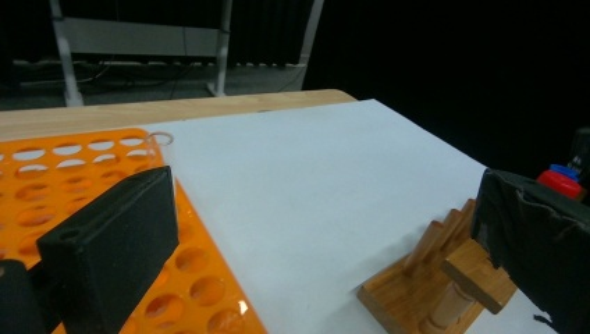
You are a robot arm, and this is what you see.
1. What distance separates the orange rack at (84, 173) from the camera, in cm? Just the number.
21.3
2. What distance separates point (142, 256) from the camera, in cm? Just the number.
7.1
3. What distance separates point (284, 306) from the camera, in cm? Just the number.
21.9
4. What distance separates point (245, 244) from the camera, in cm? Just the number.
25.5
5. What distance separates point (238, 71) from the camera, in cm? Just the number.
226.3
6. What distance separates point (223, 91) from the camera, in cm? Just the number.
182.5
